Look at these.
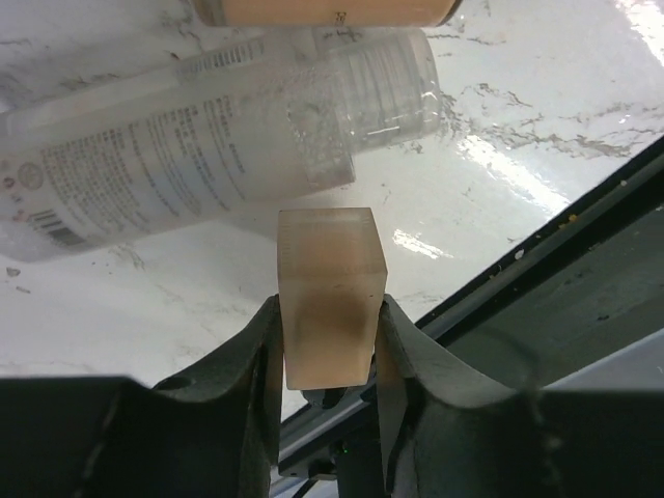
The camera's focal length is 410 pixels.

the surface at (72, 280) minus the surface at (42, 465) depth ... 14.1 cm.
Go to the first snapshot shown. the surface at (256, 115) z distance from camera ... 8.8 cm.
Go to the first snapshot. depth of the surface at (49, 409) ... 3.3 cm.
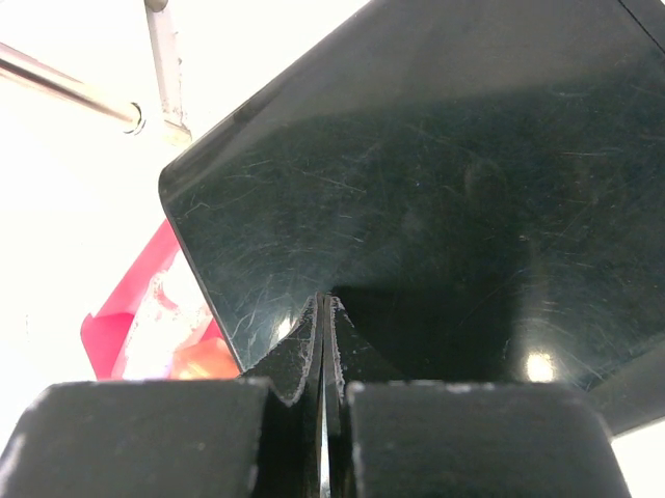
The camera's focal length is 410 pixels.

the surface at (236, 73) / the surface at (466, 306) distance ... 34.3 cm.
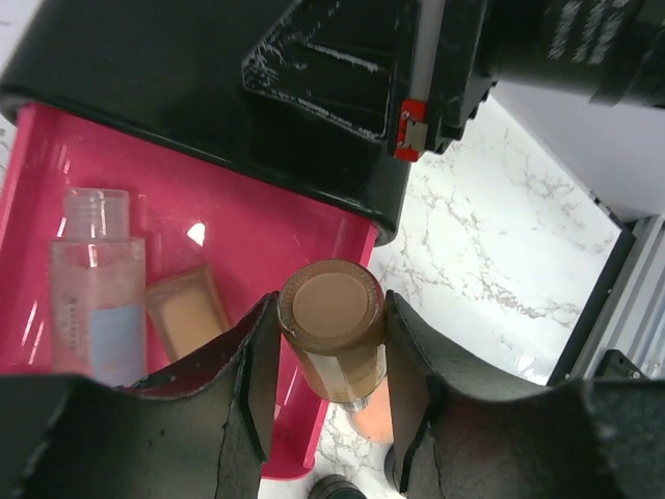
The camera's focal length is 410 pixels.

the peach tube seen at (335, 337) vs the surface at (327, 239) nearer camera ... The peach tube seen at (335, 337).
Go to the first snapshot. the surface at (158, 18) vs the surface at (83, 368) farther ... The surface at (83, 368).
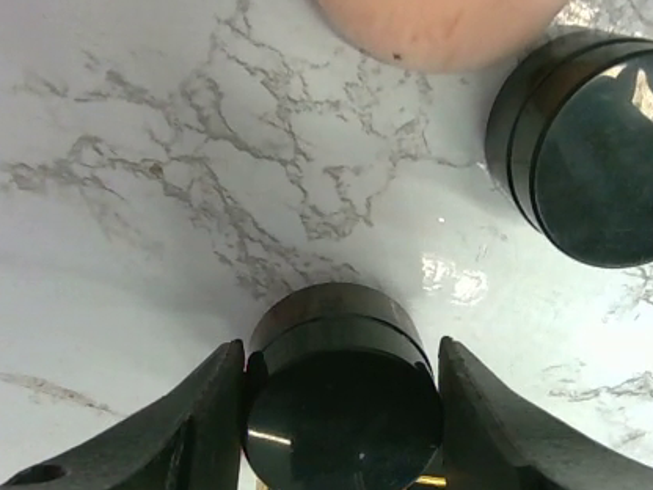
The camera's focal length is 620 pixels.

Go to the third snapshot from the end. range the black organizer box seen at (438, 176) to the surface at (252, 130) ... 8.2 cm.
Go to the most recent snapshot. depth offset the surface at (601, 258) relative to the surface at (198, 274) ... -3.3 cm.
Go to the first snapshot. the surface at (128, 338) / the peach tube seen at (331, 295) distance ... 13.8 cm.
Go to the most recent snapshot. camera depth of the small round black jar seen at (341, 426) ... 12.8 cm.
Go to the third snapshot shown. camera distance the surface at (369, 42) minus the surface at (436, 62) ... 3.0 cm.
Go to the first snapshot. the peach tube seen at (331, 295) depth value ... 12.4 cm.
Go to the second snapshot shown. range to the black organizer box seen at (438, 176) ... 14.3 cm.
